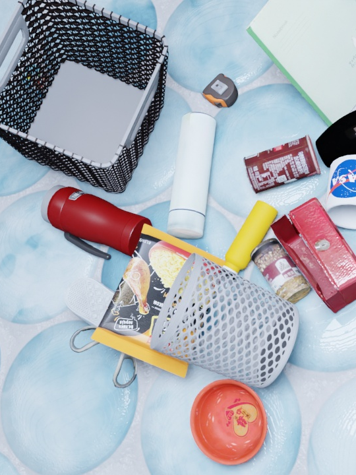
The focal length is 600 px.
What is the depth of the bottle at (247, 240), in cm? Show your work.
Edge pixels: (269, 204), (230, 270)
Actual size parallel to the image plane ~ 13.2 cm
Size in the image = sqrt((269 - 230)**2 + (270 - 204)**2) = 77 px
Distance = focal length * actual size / size in the image = 600 * 13.2 / 77 = 102.9 cm
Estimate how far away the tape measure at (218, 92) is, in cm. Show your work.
Edge pixels: (211, 81), (233, 104)
Actual size parallel to the image plane ~ 6.1 cm
Size in the image = sqrt((233 - 211)**2 + (104 - 81)**2) = 32 px
Distance = focal length * actual size / size in the image = 600 * 6.1 / 32 = 114.4 cm
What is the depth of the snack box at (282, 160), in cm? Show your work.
Edge pixels: (247, 175), (315, 153)
Actual size parallel to the image plane ~ 12.5 cm
Size in the image = sqrt((315 - 247)**2 + (175 - 153)**2) = 71 px
Distance = focal length * actual size / size in the image = 600 * 12.5 / 71 = 105.6 cm
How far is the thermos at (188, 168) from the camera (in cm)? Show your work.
Edge pixels: (200, 112), (184, 238)
Actual size parallel to the image plane ~ 23.2 cm
Size in the image = sqrt((200 - 184)**2 + (238 - 112)**2) = 127 px
Distance = focal length * actual size / size in the image = 600 * 23.2 / 127 = 109.6 cm
